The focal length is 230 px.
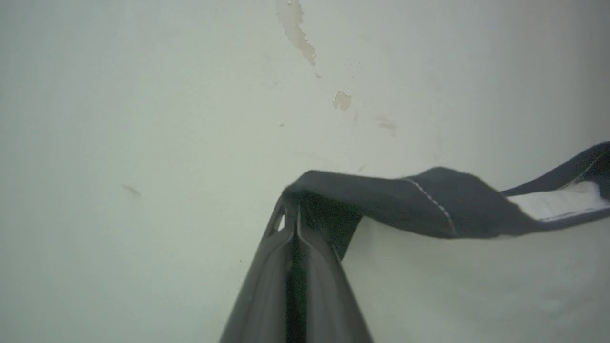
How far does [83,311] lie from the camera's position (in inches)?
5.59

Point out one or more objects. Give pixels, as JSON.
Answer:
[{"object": "garment", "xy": [429, 205]}]

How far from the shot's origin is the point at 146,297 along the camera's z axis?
0.502ft

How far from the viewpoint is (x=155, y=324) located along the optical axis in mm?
159

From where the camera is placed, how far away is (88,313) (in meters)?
0.143

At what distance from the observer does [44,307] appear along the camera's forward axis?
0.465 feet

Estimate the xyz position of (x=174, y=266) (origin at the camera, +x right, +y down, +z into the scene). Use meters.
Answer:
(-0.082, 0.065, 0.150)

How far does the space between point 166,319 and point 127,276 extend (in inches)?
1.66

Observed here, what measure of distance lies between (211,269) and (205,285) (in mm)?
13

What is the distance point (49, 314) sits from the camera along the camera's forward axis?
0.143 m

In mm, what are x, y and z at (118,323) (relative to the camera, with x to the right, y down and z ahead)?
(-124, 106, 152)

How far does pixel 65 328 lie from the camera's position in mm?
145

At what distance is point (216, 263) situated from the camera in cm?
15.7
